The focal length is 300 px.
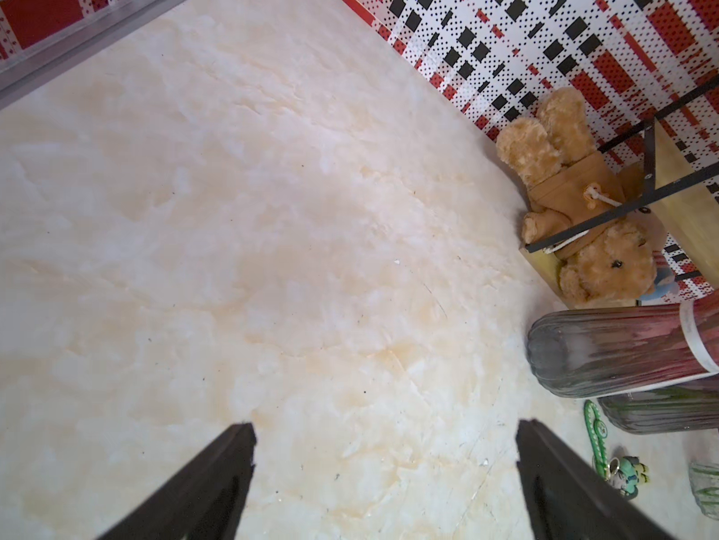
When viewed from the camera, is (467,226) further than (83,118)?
Yes

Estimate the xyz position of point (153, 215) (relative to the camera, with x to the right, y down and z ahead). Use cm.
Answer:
(-16.3, -4.1, 25.7)

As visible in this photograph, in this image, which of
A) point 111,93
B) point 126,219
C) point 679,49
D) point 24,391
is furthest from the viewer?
point 679,49

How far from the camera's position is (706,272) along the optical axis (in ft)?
1.04

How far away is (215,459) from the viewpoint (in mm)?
81

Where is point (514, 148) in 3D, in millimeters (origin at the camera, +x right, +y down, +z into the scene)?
(218, -159, 405)

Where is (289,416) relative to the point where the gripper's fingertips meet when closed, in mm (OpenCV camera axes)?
(-64, 61, 157)

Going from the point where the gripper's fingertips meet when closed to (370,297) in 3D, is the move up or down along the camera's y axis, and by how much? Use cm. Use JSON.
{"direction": "up", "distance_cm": 2.3}

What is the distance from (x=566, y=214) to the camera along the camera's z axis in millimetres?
421

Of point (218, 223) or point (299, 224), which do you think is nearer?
point (218, 223)

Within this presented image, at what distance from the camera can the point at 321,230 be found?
31.7 cm

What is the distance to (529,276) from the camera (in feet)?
1.46

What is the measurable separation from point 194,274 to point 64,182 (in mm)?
105

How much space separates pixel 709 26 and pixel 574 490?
0.58 metres

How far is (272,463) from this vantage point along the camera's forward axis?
9.37 inches

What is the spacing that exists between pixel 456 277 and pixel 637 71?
389 millimetres

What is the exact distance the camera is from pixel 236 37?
347mm

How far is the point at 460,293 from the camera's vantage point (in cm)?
37.2

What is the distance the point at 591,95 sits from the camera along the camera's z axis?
0.44m

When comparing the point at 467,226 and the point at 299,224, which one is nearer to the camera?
the point at 299,224

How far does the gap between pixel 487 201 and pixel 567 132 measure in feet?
0.47

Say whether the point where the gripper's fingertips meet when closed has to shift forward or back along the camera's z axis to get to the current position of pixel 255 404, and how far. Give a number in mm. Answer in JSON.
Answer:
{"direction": "forward", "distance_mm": 150}

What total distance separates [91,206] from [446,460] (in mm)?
365

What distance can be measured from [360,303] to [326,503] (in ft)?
0.52

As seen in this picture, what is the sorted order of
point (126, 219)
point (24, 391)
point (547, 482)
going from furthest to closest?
point (126, 219), point (24, 391), point (547, 482)

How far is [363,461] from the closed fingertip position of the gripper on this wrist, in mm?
200

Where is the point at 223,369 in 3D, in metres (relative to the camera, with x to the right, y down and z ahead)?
(-0.103, 0.071, 0.244)
